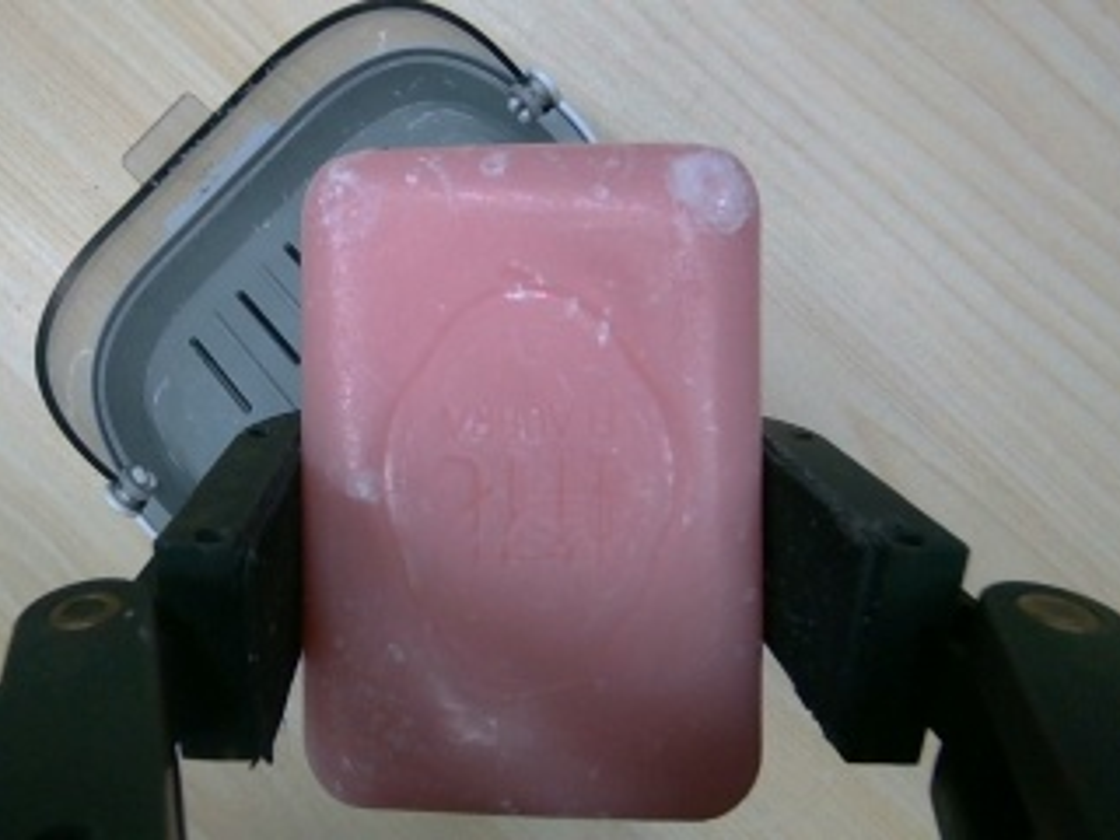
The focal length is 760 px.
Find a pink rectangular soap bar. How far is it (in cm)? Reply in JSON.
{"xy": [533, 428], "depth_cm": 8.0}
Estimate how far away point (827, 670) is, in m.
0.075
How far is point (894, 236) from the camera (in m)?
0.202
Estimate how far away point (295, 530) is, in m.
0.085
